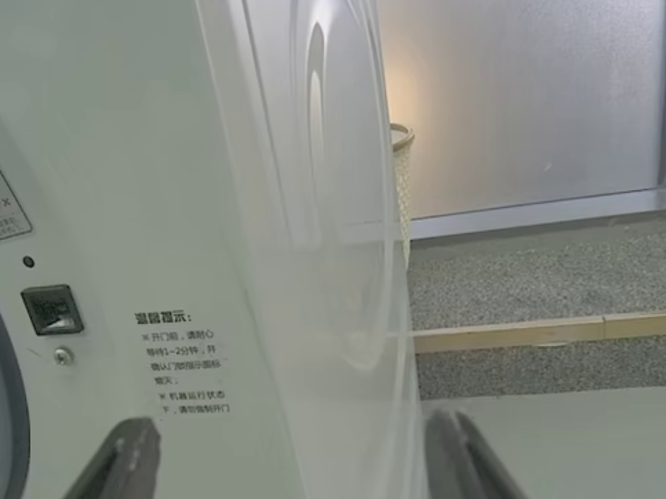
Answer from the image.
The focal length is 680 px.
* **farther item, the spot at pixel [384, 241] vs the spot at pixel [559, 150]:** The spot at pixel [559, 150]
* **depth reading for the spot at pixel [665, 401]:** 0.938 metres
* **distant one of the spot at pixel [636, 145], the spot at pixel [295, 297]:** The spot at pixel [636, 145]
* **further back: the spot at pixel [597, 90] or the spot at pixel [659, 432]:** The spot at pixel [597, 90]
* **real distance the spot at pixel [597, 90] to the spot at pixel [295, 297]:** 1.023 metres
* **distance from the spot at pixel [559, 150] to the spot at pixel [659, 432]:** 0.520 metres
